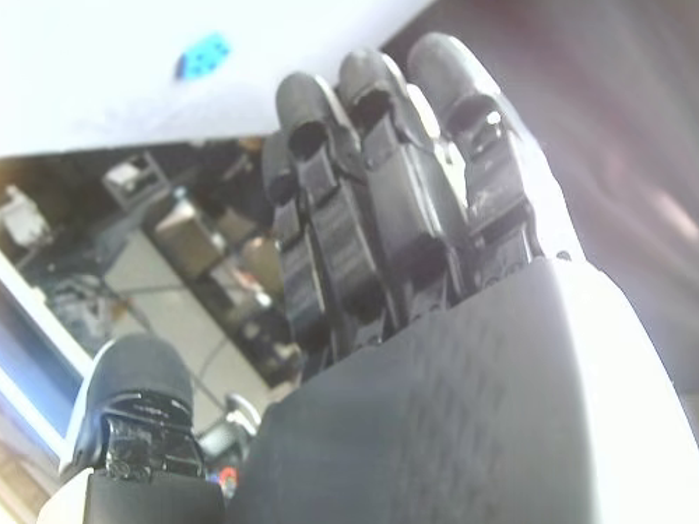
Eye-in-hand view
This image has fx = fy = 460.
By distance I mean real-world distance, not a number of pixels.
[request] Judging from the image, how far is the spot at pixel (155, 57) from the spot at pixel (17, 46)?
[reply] 124 millimeters.
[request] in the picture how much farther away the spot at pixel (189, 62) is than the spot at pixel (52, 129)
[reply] 60 millimeters.
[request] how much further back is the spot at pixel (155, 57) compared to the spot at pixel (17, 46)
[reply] 111 millimeters.
